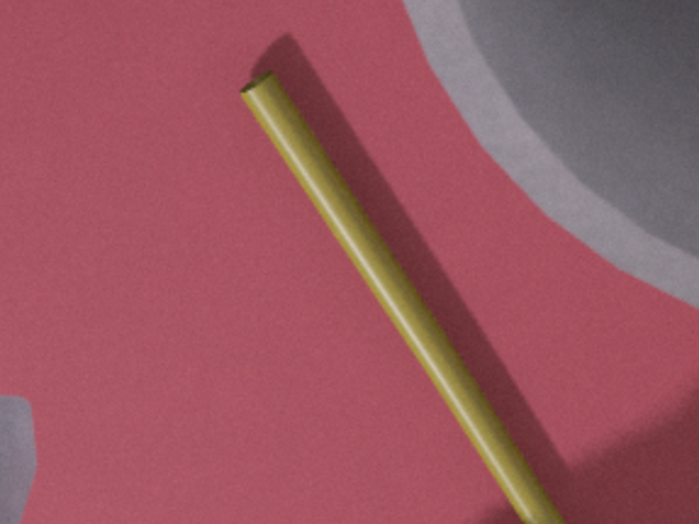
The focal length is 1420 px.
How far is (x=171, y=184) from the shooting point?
0.189m

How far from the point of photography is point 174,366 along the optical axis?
201 mm

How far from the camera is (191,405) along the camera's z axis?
20.3cm

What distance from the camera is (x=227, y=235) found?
192mm
